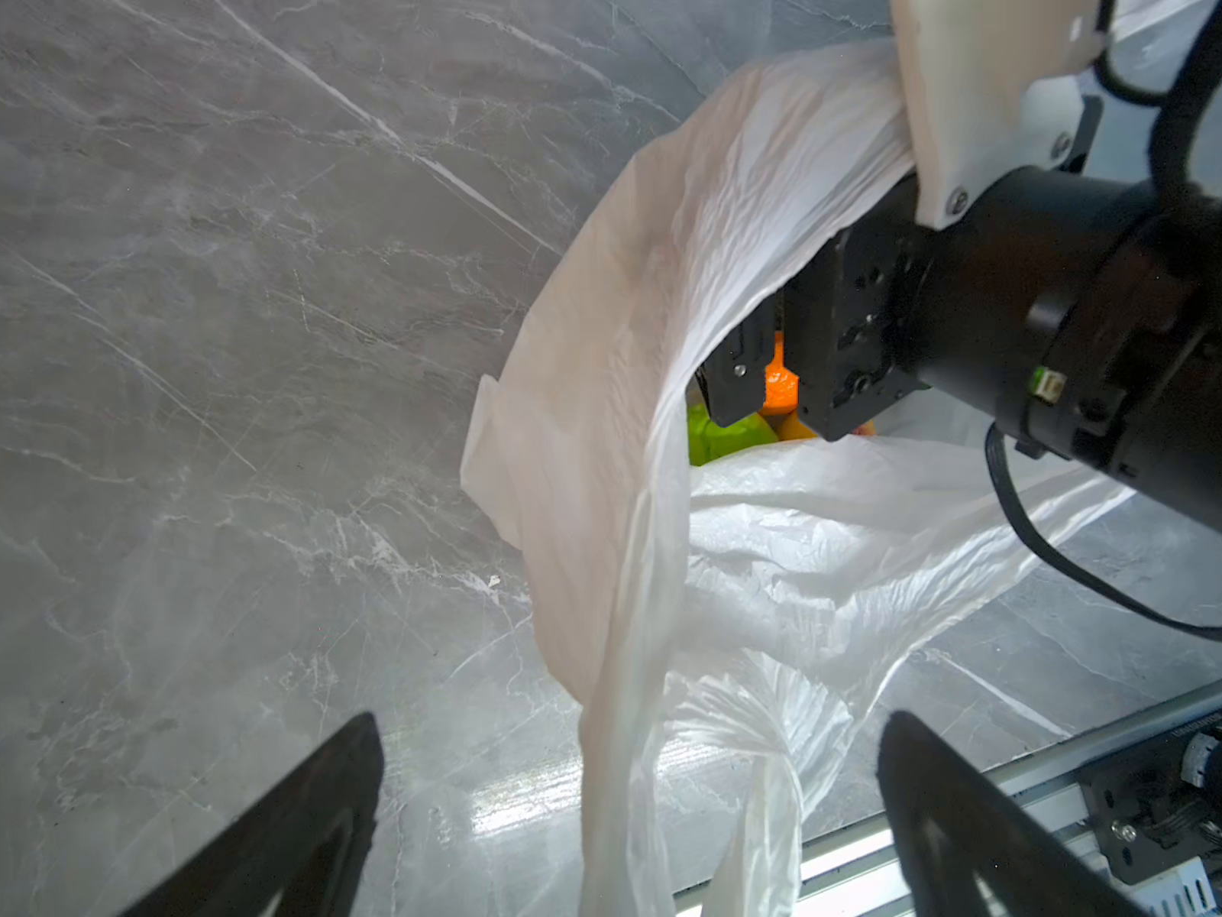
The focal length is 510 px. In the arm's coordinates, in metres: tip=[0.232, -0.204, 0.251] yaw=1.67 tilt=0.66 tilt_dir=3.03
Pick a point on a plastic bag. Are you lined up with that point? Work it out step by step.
Plastic bag: at (783, 163)
Going straight down, the gripper lands at: (578, 604)
Offset right in the picture ≈ 0.036 m
Offset up in the picture ≈ 0.118 m
Picture right, in the arm's axes = (cos(yaw), sin(yaw)) = (cos(1.67), sin(1.67)) = (-0.099, 0.995)
Picture up, in the arm's axes = (-sin(yaw), cos(yaw)) = (-0.995, -0.099)
Move = offset right × picture right + offset up × picture up = 0.036 × (-0.099, 0.995) + 0.118 × (-0.995, -0.099) = (-0.121, 0.024) m
Target = tip + move = (0.232, -0.204) + (-0.121, 0.024) = (0.111, -0.180) m
Distance to move = √((-0.121)² + 0.024²) = 0.123 m
Lined up (within 0.02 m)? 0.123 ≥ 0.02, so no
